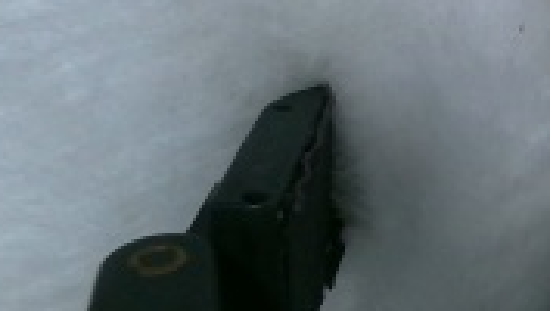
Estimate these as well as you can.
Which of these is closer to the viewer: the spot at pixel (452, 169) or the spot at pixel (110, 309)? Answer in a sentence. -> Between the spot at pixel (452, 169) and the spot at pixel (110, 309), the one more in the foreground is the spot at pixel (110, 309).
Please give distance of the spot at pixel (278, 51) from the spot at pixel (253, 1). Answer in a sentence. -> The actual distance between the spot at pixel (278, 51) and the spot at pixel (253, 1) is close to 0.008 m.
Please tell me the depth of the spot at pixel (349, 222) as seen from the camera. Answer in a sentence. -> The spot at pixel (349, 222) is at a depth of 0.096 m.
How much distance separates the camera from the spot at pixel (278, 51)? Answer in a sentence. -> The camera sees the spot at pixel (278, 51) at a depth of 0.097 m.
Tell which is farther away: the spot at pixel (51, 275) or the spot at pixel (253, 1). Answer in a sentence. -> Of the spot at pixel (51, 275) and the spot at pixel (253, 1), the more remote from the camera is the spot at pixel (51, 275).
What depth does the camera see the spot at pixel (197, 110) at? Answer in a sentence. -> The range from the camera to the spot at pixel (197, 110) is 0.100 m.
